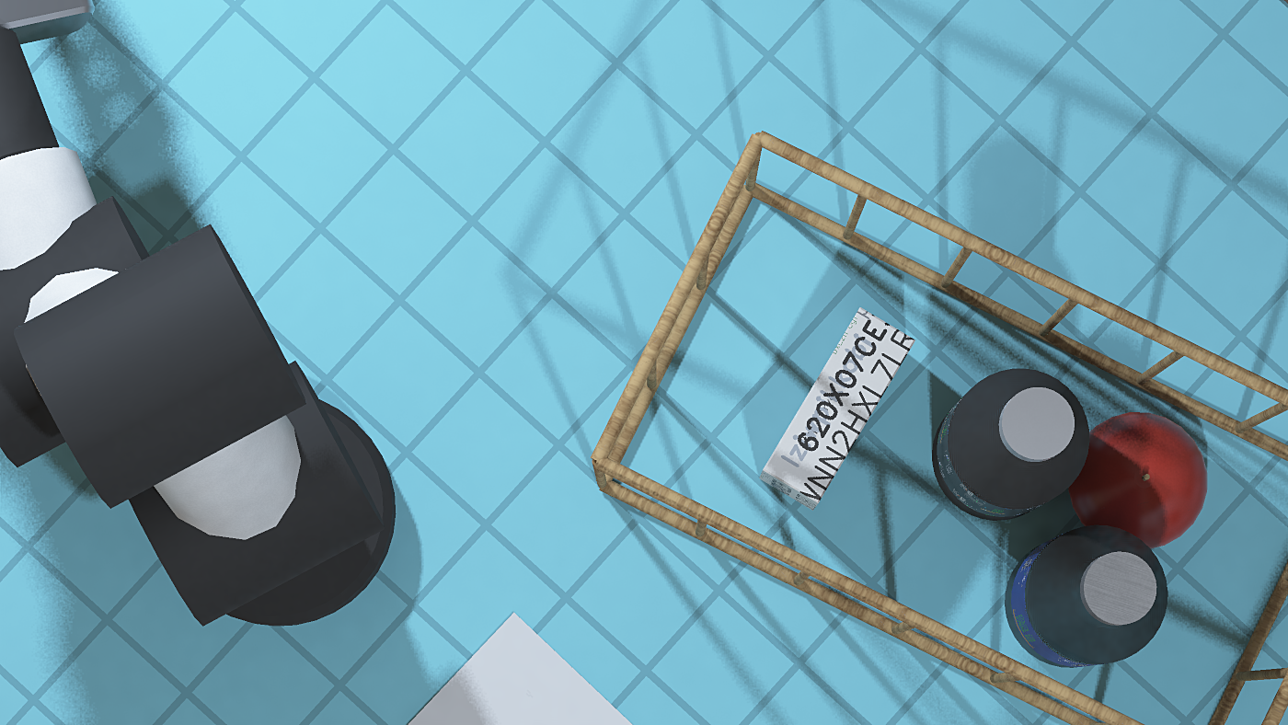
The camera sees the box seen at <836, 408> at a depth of 2.05 metres.
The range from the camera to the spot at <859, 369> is 2.05 metres.
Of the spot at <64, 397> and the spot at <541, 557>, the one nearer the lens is the spot at <64, 397>.
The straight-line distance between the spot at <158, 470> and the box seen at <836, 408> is 0.37 metres.
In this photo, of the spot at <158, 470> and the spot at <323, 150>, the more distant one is the spot at <323, 150>.
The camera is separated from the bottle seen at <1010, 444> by 1.89 metres.
